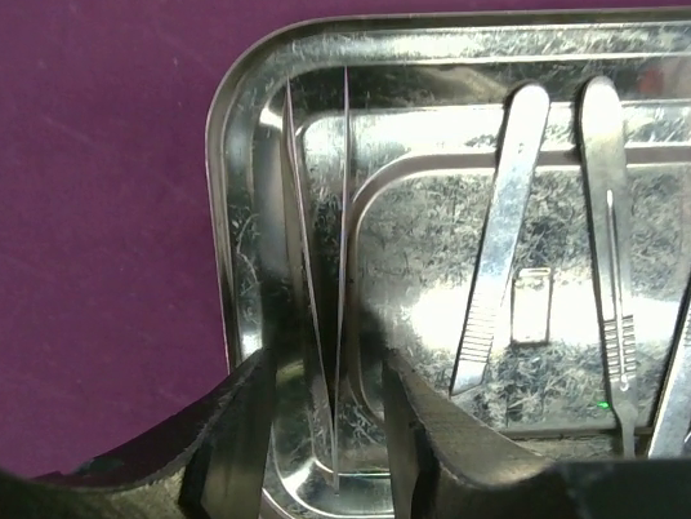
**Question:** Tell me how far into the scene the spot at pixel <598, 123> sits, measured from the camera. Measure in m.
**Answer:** 0.141 m

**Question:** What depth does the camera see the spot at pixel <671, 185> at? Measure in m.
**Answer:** 0.145 m

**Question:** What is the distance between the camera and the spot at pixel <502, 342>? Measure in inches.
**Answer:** 6.2 in

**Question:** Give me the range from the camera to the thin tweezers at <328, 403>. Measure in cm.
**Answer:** 16.3 cm

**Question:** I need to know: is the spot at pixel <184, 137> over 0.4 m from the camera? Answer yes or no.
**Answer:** no

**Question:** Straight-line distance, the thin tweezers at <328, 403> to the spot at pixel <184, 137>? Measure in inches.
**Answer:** 3.7 in

